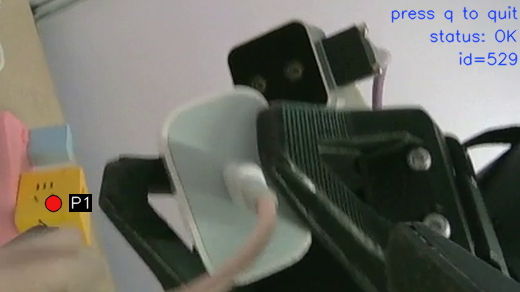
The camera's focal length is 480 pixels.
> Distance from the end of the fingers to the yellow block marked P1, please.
It measures 0.390 m.
